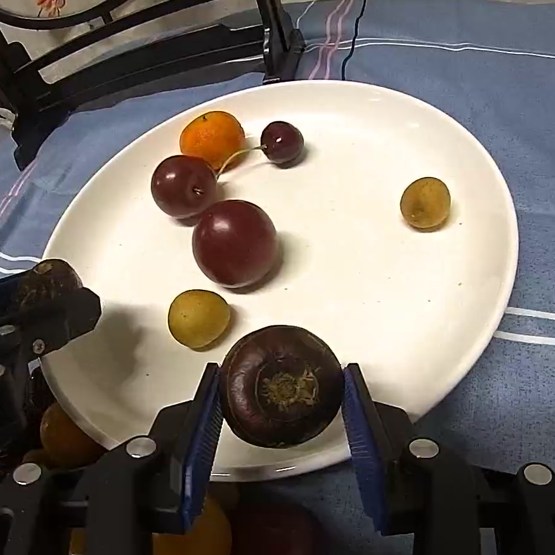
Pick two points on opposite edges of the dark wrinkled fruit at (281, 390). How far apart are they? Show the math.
Real size ≈ 3.6 cm
Opposite edges: (281, 325), (281, 447)
Size in the image = 447 - 325 = 122 px
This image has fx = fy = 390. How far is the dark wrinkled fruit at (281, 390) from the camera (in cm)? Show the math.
Distance from the camera = focal length * real size / size in the image = 390 * 3.6 / 122 = 11.5 cm
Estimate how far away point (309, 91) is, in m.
0.249
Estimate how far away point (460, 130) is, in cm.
18.6
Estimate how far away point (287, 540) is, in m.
0.105
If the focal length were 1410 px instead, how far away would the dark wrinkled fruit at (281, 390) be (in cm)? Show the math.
Distance from the camera = focal length * real size / size in the image = 1410 * 3.6 / 122 = 41.6 cm
